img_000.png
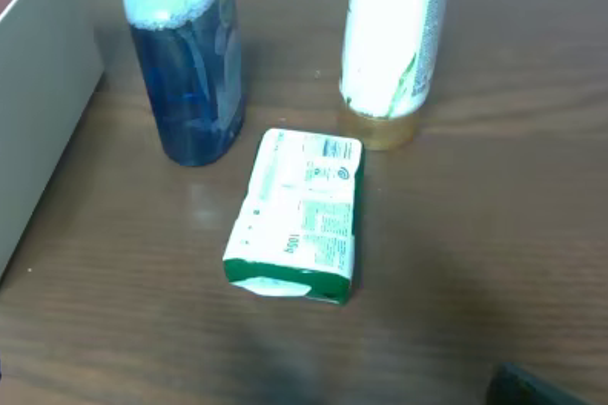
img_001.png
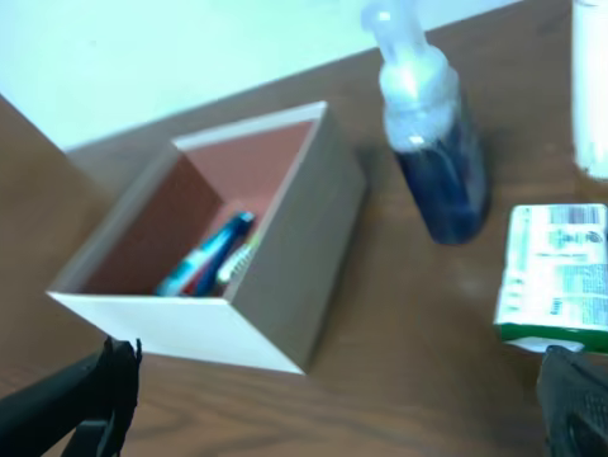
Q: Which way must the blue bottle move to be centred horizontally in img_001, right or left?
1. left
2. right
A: 1
